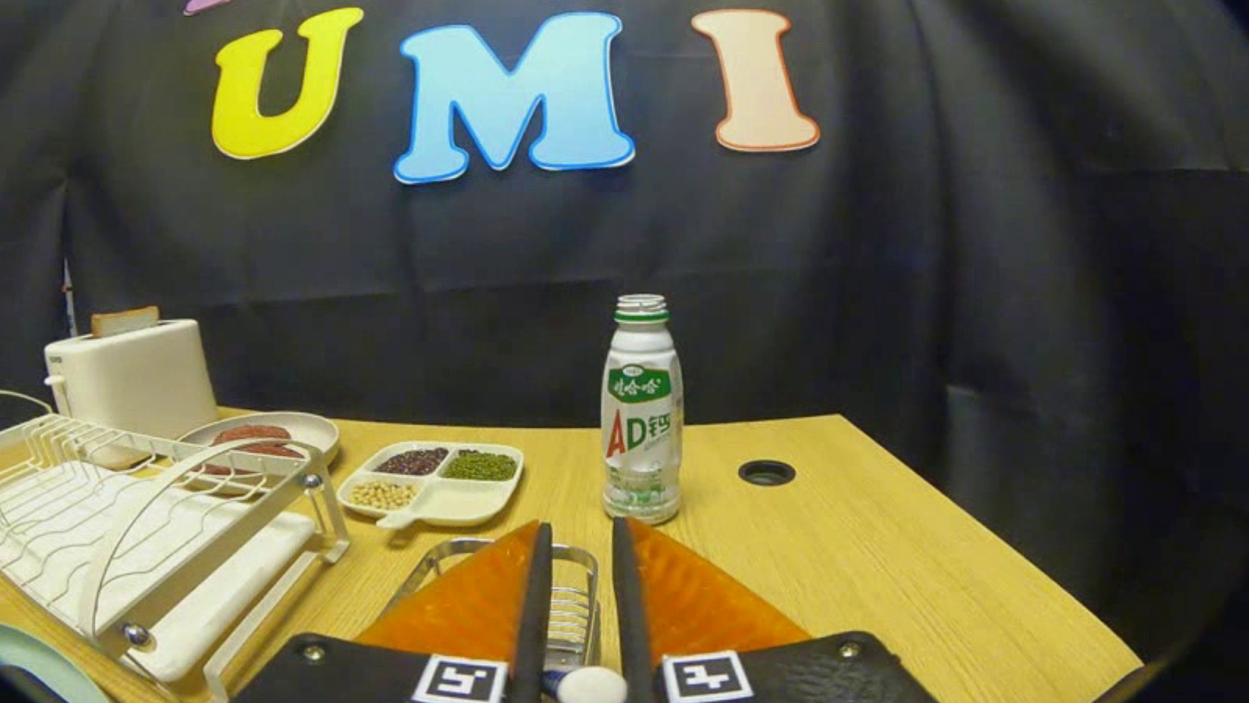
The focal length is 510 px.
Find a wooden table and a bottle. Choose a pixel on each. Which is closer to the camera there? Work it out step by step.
Wooden table: at (918, 586), depth ~ 23.2 cm
Bottle: at (642, 411), depth ~ 35.2 cm
Depths: 23.2 < 35.2
Answer: wooden table
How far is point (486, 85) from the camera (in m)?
0.67
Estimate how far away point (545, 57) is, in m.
0.66
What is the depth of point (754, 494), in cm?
41.6
